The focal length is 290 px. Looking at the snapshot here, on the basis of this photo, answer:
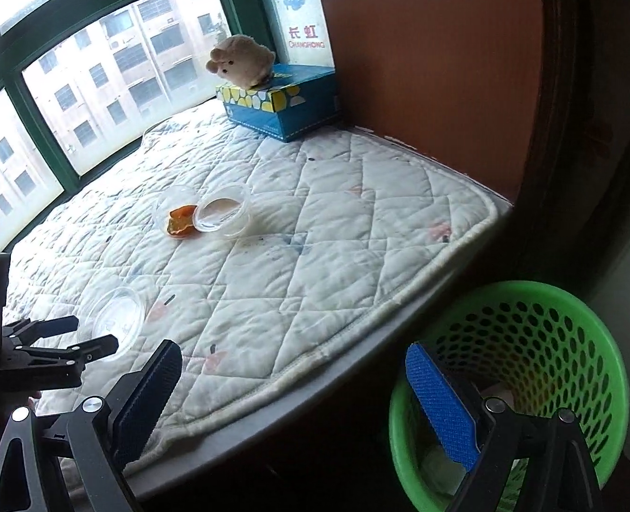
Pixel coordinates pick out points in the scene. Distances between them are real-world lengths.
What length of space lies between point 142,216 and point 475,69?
476 mm

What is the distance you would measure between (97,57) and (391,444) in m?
0.93

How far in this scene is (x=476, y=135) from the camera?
26.5 cm

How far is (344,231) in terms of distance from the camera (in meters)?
0.28

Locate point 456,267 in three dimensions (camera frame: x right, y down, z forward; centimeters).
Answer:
(12.8, 1.0, 24.1)

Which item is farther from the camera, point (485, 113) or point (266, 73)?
point (266, 73)

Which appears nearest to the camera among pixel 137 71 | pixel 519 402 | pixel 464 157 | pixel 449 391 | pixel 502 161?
pixel 449 391

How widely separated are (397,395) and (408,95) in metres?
0.33

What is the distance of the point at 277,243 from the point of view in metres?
0.29

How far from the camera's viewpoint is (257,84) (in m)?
0.41

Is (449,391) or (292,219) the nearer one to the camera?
(449,391)

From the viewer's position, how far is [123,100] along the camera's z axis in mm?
568

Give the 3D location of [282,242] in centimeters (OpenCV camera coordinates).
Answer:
(-3.2, -1.3, 28.9)

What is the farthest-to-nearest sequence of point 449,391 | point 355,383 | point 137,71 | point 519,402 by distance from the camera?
point 137,71 > point 519,402 > point 355,383 > point 449,391

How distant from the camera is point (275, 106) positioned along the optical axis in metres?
0.38

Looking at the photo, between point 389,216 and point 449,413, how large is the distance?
22.9 cm

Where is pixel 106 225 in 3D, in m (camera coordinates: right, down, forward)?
(-0.356, -0.055, 0.407)

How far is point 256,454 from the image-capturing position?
0.632 feet

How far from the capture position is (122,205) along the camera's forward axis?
0.44 metres

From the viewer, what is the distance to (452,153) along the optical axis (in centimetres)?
31.1

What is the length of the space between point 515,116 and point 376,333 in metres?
0.24

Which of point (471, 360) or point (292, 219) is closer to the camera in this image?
point (292, 219)
